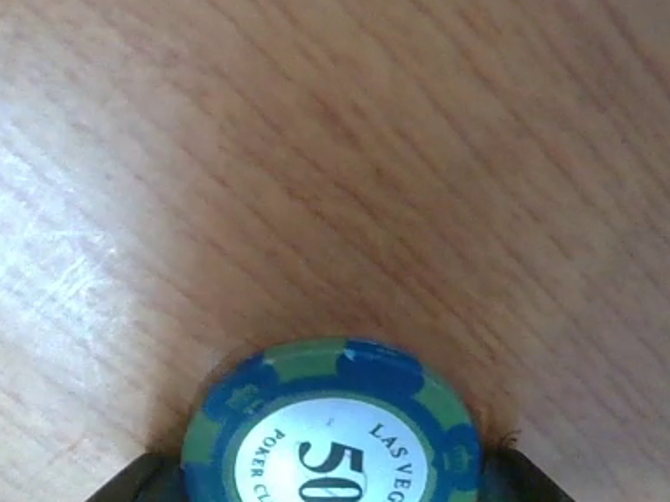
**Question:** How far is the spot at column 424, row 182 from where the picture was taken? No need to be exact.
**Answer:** 0.08 m or so.

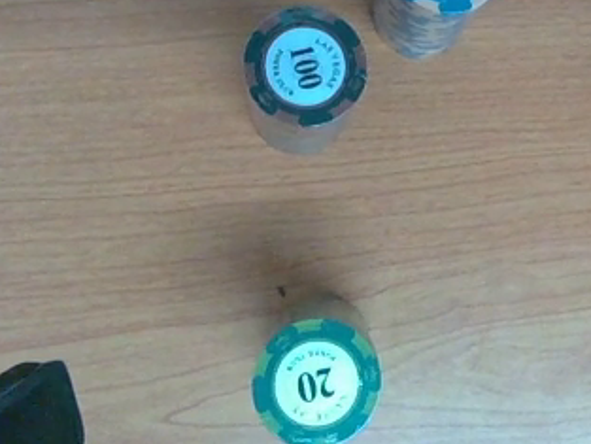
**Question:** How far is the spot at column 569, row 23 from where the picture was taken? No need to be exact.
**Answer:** 0.30 m or so.

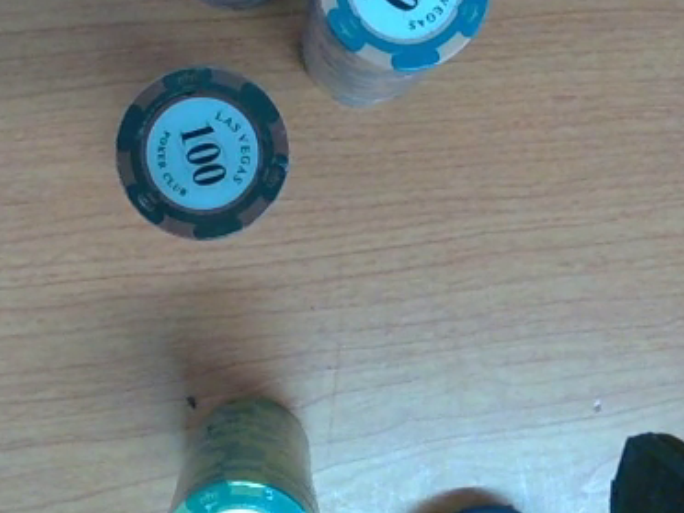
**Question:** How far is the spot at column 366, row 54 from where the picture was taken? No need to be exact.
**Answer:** 0.16 m or so.

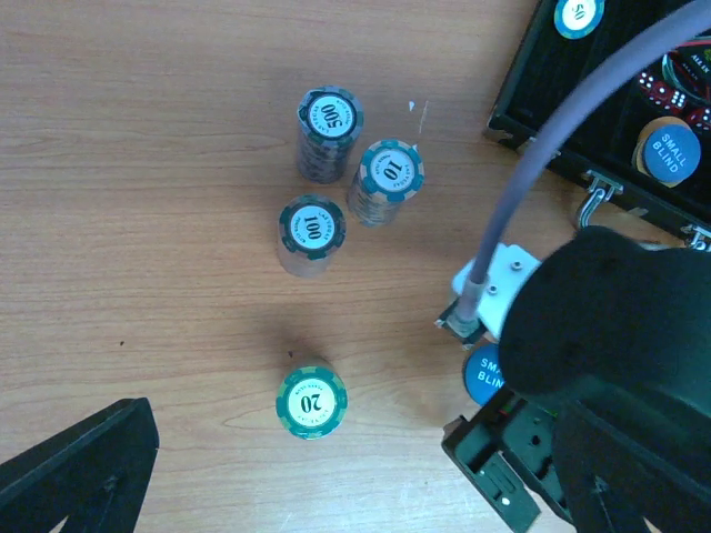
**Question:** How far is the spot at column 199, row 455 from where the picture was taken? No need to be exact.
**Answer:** 0.29 m or so.

